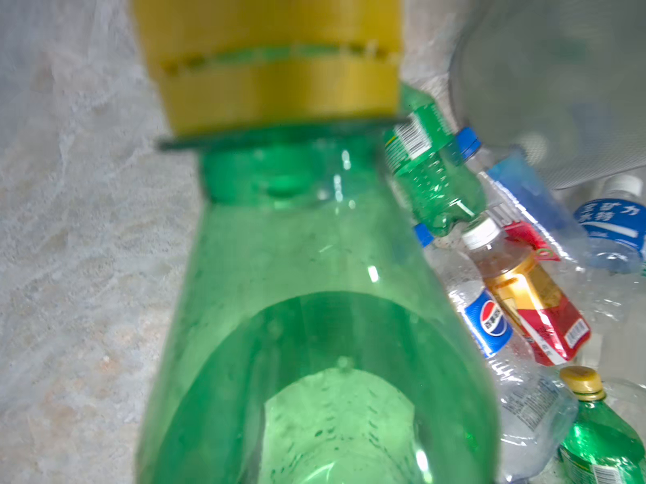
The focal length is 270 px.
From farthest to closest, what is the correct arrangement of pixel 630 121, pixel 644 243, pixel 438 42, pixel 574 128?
1. pixel 438 42
2. pixel 644 243
3. pixel 574 128
4. pixel 630 121

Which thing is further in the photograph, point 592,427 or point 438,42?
point 438,42

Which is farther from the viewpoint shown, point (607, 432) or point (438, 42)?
point (438, 42)

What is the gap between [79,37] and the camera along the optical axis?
0.800ft

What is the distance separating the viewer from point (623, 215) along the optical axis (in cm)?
24.9

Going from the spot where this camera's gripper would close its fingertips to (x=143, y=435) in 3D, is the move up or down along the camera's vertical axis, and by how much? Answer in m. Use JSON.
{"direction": "down", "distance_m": 0.088}

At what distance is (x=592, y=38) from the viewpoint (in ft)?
0.582

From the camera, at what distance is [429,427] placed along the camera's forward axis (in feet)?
0.643

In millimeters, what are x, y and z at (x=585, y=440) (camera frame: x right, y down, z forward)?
(242, 170, 235)

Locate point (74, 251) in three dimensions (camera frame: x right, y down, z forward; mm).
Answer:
(-194, 7, 222)

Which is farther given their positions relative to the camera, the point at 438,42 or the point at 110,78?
the point at 438,42

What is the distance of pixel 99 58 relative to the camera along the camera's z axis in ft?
0.801

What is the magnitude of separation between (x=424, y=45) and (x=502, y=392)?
1.097ft

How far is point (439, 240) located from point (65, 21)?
1.226ft

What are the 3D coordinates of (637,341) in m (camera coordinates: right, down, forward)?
(0.300, 0.088, 0.244)

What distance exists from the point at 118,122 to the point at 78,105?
32 mm

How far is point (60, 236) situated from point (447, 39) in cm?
41.8

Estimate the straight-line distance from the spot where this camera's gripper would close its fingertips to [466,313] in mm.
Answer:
163

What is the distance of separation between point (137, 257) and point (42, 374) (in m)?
0.099

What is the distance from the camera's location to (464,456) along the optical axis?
19.8 centimetres

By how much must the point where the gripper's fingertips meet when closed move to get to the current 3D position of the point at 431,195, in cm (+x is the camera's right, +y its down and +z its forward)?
(9.2, -9.0, 14.1)

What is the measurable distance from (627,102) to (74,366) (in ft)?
1.437

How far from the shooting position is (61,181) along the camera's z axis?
22.6 cm

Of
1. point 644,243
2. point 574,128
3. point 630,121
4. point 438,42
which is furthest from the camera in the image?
point 438,42

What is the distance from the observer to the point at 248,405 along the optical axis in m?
0.133

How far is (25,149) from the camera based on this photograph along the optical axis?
0.225 meters

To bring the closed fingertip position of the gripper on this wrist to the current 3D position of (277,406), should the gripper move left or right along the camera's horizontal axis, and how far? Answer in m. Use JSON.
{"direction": "left", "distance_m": 0.031}
